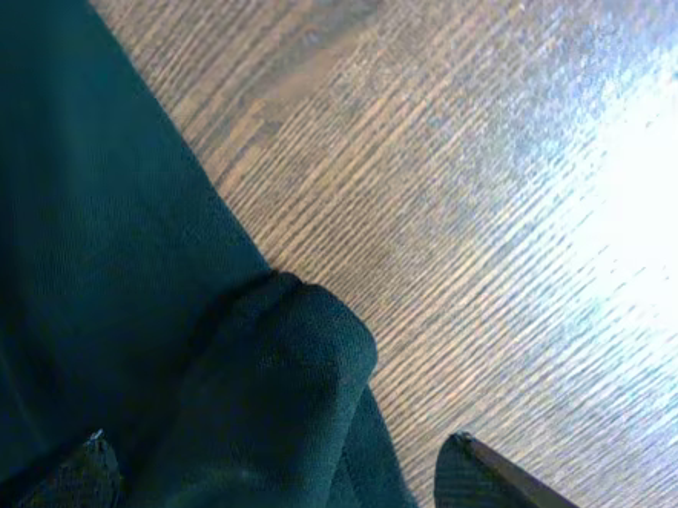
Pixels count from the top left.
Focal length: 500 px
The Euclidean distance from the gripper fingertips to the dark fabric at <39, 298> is 105 mm.
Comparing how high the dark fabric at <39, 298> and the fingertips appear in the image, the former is higher.
